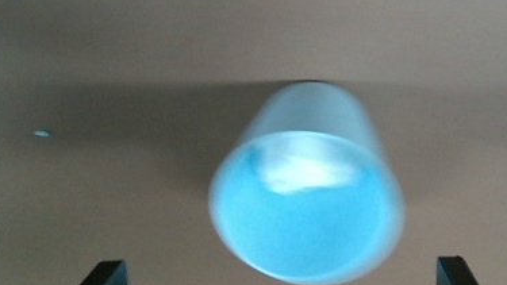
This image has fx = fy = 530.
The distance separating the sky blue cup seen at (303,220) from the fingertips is nine centimetres.
